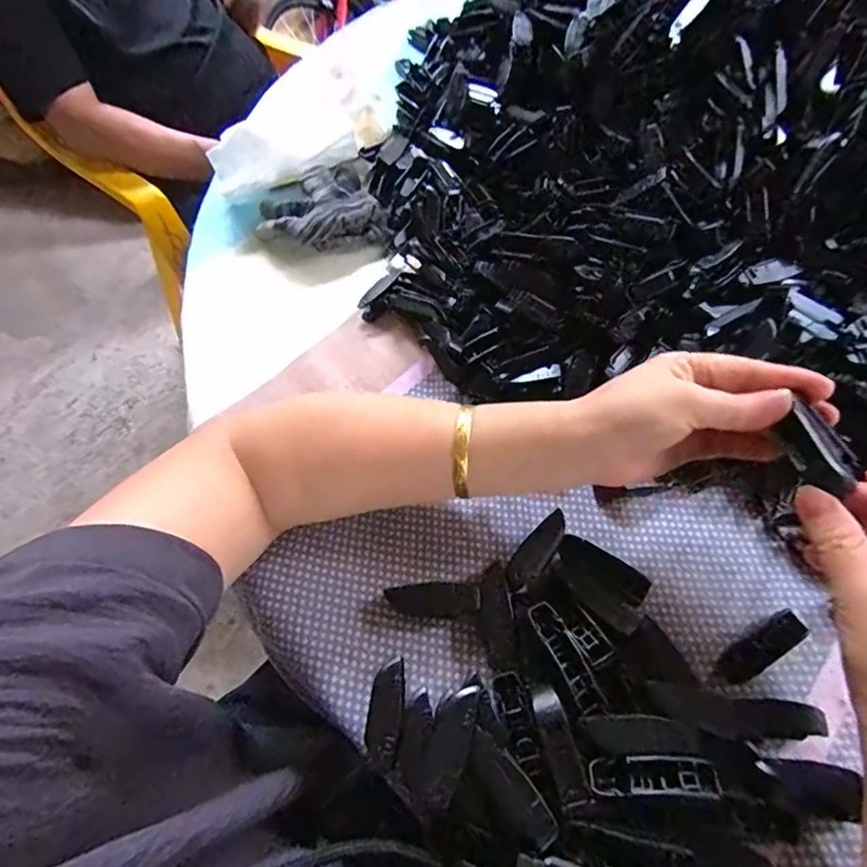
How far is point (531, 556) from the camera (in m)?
0.32
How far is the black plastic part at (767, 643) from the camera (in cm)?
29.3
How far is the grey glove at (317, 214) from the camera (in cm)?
46.2
